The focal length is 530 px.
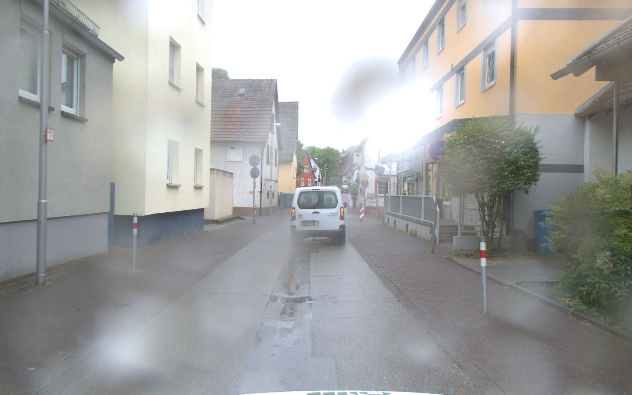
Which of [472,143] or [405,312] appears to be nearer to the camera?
[405,312]

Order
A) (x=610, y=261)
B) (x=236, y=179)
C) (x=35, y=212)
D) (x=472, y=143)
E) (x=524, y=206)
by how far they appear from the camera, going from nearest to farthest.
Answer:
(x=610, y=261)
(x=35, y=212)
(x=472, y=143)
(x=524, y=206)
(x=236, y=179)

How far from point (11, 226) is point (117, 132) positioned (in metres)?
5.52

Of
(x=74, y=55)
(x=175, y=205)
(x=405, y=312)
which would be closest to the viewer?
(x=405, y=312)

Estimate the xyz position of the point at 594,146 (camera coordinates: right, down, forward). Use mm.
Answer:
(7005, -1169, 13609)

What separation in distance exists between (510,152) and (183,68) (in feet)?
32.7

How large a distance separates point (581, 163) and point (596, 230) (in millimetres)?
7959

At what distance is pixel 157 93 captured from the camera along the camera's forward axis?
550 inches

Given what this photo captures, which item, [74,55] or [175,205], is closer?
[74,55]

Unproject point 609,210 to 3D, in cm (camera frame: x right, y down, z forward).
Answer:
(337, 18, 621)

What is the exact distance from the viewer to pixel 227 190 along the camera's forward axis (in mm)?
29563

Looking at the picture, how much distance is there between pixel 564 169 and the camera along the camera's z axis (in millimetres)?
13991

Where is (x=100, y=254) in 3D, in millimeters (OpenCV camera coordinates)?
(-4924, 1274, 11864)

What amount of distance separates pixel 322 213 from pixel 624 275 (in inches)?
426

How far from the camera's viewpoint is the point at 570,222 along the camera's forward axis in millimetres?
7145

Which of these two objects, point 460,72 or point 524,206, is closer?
point 524,206

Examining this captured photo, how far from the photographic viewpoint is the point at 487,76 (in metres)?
17.0

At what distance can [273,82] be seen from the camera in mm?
41166

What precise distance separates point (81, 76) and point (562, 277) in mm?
9548

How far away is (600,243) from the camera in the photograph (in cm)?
626

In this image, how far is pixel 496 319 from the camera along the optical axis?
6.70m

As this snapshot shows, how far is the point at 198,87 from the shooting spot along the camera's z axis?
63.1 ft

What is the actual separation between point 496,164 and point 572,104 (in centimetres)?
340
